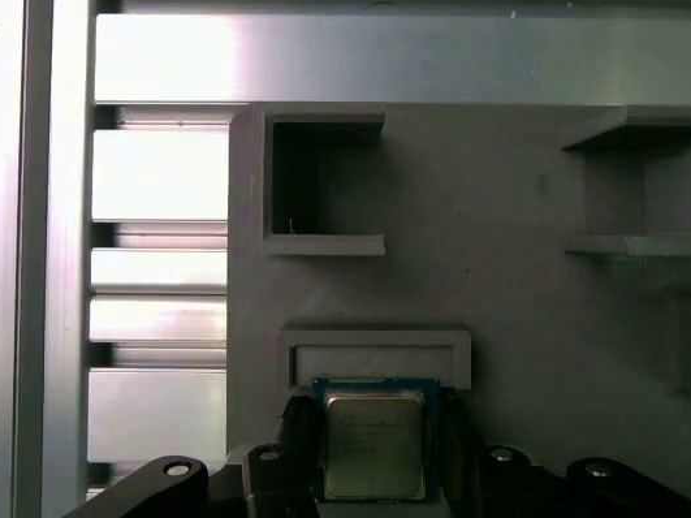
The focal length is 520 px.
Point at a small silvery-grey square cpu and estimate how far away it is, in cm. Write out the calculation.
Location: (374, 427)
Opposite edges: (325, 445), (422, 445)
Span in the image = 422 - 325 = 97 px
Actual span ≈ 2.8 cm
Distance from the camera = focal length × actual span / span in the image = 520 × 2.8 / 97 = 15.0 cm
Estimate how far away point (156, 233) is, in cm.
17.5
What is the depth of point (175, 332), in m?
0.17
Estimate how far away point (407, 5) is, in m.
0.18
